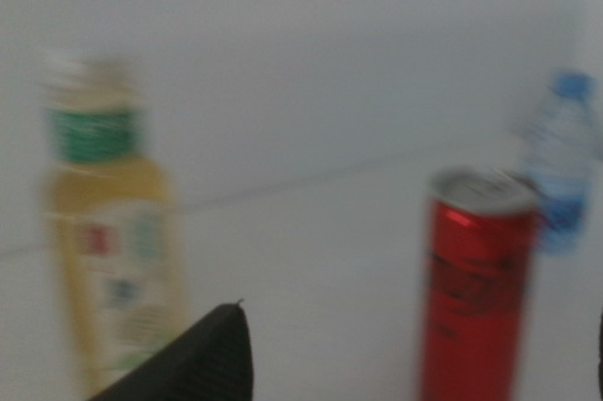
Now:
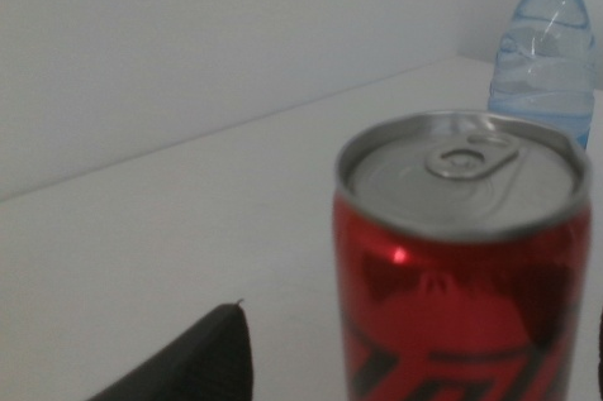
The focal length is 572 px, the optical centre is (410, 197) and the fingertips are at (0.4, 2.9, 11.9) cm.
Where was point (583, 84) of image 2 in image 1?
[585, 161]
